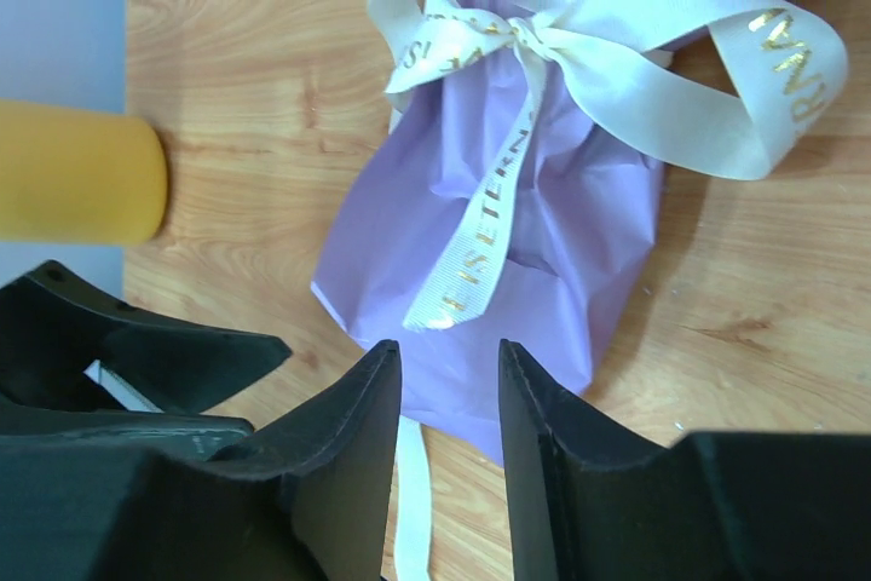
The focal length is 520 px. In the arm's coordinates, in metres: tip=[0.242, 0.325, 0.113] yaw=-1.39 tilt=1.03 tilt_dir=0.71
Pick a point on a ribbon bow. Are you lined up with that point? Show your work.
Ribbon bow: at (717, 133)
Going straight down, the gripper lands at: (546, 328)
Offset right in the image ≈ 0.059 m
Offset up in the image ≈ 0.065 m
Image right, in the arm's axes = (cos(yaw), sin(yaw)) = (cos(-1.39), sin(-1.39)) = (0.180, -0.984)
Image up, in the arm's axes = (-sin(yaw), cos(yaw)) = (0.984, 0.180)
Move = offset right × image right + offset up × image up = 0.059 × (0.180, -0.984) + 0.065 × (0.984, 0.180) = (0.075, -0.046) m
Goal = tip + move = (0.242, 0.325) + (0.075, -0.046) = (0.317, 0.279) m
Distance to move = √(0.075² + (-0.046)²) = 0.088 m
Lined up (within 0.02 m)? 0.088 ≥ 0.02, so no
